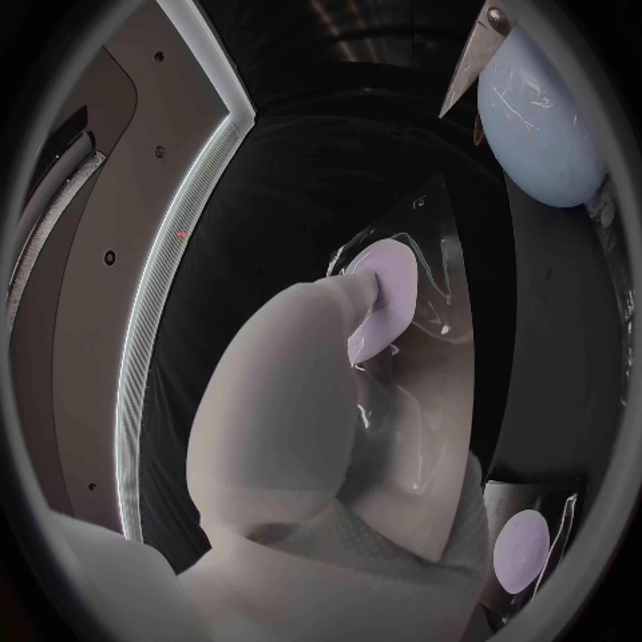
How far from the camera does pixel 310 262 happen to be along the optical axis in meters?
0.725

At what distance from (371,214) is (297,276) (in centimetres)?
36.9

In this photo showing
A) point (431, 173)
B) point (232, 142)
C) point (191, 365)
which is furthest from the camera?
point (232, 142)

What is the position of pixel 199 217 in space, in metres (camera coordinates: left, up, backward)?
(0.933, 0.633, -1.094)

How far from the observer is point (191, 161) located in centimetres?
90.3

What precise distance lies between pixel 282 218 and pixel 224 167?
89.9cm

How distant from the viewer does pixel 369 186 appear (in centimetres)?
70.8

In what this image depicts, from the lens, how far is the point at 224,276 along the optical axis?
2.880ft

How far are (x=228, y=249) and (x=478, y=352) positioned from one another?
122.0 centimetres

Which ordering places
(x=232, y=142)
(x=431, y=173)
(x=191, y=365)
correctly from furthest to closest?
(x=232, y=142) > (x=191, y=365) > (x=431, y=173)

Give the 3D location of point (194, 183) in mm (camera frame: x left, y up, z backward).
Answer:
(953, 818, -989)

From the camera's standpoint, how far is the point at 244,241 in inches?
34.70

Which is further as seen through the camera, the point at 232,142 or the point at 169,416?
the point at 232,142

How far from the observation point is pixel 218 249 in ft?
3.087

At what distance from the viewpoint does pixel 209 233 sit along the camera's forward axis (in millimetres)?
1008

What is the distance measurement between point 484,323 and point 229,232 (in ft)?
4.211

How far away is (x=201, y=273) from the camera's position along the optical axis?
0.949 m

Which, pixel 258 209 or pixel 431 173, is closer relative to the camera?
pixel 431 173

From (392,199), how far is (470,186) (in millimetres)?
384

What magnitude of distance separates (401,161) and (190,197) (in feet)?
4.574

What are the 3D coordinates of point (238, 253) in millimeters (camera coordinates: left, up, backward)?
(452, 292, -877)

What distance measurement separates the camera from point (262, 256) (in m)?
0.817
